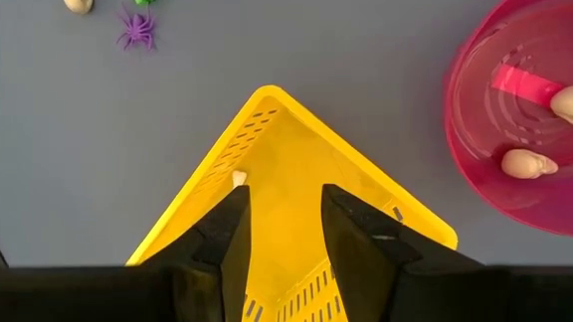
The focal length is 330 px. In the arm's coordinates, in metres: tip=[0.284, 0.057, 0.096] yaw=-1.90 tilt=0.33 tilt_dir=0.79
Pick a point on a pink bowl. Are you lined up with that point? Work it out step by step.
Pink bowl: pixel (512, 65)
Spot straight below the gripper: (317, 146)
Gap right in the image ~ 0.096 m
Gap up in the image ~ 0.049 m
Image right, in the arm's axes = (cos(yaw), sin(yaw)) = (cos(-1.90), sin(-1.90)) = (-0.323, -0.946)
Image up, in the arm's axes = (-sin(yaw), cos(yaw)) = (0.946, -0.323)
Move = gap right * image right + gap up * image up = 0.096 * (-0.323, -0.946) + 0.049 * (0.946, -0.323) = (0.015, -0.107) m
Goal = tip + move = (0.284, 0.057) + (0.015, -0.107) = (0.299, -0.050) m
Length of the move = sqrt(0.015**2 + (-0.107)**2) = 0.108 m
Lined up (within 0.02 m)? 0.108 >= 0.02, so no
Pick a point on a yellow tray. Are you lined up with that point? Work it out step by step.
Yellow tray: pixel (277, 144)
Spot straight below the gripper: (317, 146)
Gap right in the image ~ -0.026 m
Gap up in the image ~ 0.001 m
Image right, in the arm's axes = (cos(yaw), sin(yaw)) = (cos(-1.90), sin(-1.90)) = (-0.323, -0.946)
Image up, in the arm's axes = (-sin(yaw), cos(yaw)) = (0.946, -0.323)
Move = gap right * image right + gap up * image up = -0.026 * (-0.323, -0.946) + 0.001 * (0.946, -0.323) = (0.009, 0.024) m
Goal = tip + move = (0.284, 0.057) + (0.009, 0.024) = (0.293, 0.081) m
Length of the move = sqrt(0.009**2 + 0.024**2) = 0.026 m
Lined up (within 0.02 m)? 0.026 >= 0.02, so no
